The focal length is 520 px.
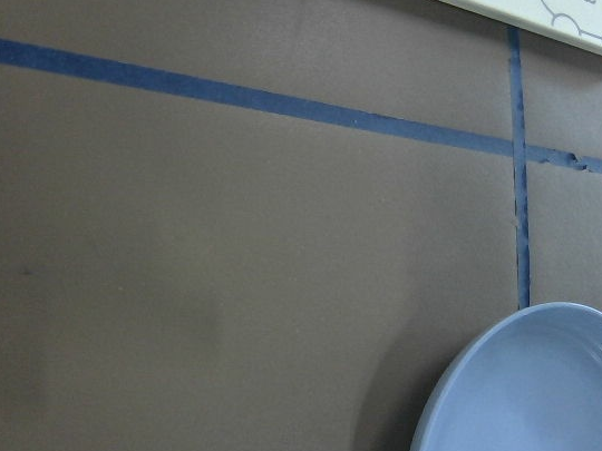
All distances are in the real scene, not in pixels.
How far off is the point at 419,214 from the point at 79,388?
0.580 feet

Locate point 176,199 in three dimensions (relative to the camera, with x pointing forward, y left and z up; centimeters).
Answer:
(21.9, 5.2, 1.1)

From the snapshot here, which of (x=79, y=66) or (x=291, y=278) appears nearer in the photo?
(x=79, y=66)

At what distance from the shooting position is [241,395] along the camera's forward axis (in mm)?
221

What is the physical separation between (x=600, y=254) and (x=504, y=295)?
0.090 m

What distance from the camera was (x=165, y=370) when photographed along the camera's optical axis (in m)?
0.209

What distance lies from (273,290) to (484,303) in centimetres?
12.5

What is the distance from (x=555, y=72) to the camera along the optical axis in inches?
12.97

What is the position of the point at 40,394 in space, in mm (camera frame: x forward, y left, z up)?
(190, 94, -62)

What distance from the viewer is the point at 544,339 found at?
28.7cm

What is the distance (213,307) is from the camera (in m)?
0.220

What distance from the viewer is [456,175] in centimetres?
28.5

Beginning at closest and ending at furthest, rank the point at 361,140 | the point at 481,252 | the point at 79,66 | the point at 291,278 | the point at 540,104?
the point at 79,66, the point at 291,278, the point at 361,140, the point at 481,252, the point at 540,104

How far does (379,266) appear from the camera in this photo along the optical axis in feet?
0.844

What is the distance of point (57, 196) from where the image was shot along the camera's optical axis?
20.0 cm

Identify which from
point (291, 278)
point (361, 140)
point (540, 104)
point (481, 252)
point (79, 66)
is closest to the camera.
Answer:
point (79, 66)

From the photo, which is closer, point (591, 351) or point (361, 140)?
point (361, 140)

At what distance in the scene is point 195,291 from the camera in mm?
218

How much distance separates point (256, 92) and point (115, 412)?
14.8 cm

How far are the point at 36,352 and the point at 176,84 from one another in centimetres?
12.0

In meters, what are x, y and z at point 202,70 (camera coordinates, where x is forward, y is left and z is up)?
(0.230, 0.043, 0.068)

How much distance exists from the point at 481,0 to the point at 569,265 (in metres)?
0.168

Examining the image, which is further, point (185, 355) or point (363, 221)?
point (363, 221)
